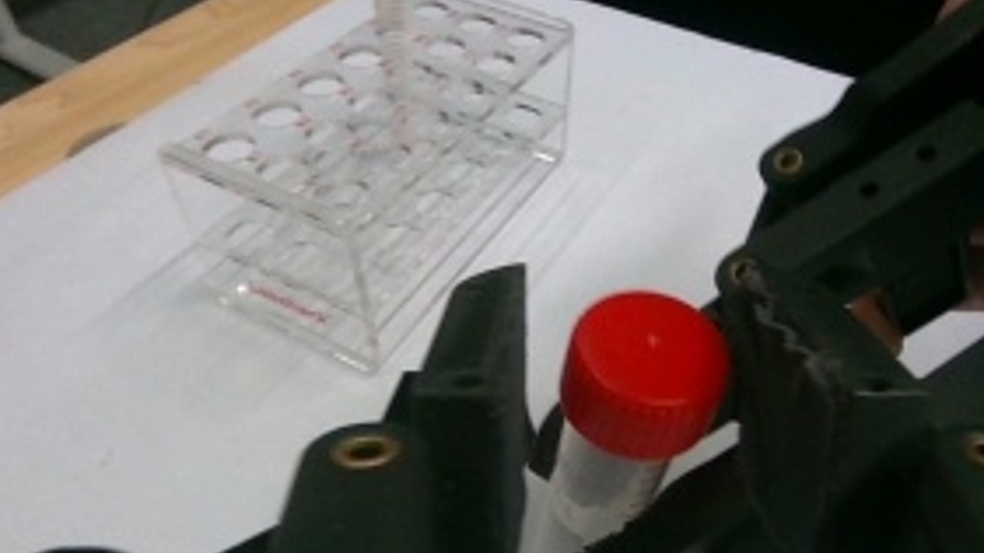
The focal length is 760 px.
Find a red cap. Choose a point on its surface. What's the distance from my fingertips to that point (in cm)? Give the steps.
Where the fingertips would meet: pixel (628, 355), depth ≈ 11.4 cm
Red cap: pixel (649, 351), depth ≈ 9.7 cm
Forward = object depth − fingertip depth = 9.7 − 11.4 = -1.7 cm
Right of the fingertips ≈ 0.1 cm
Down from the fingertips ≈ -0.2 cm
Total distance = √(forward² + right² + down²) = √((-1.7)² + 0.1² + (-0.2)²) = 1.7 cm
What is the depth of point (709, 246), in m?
0.342
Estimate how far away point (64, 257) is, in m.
0.316
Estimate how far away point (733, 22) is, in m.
0.925
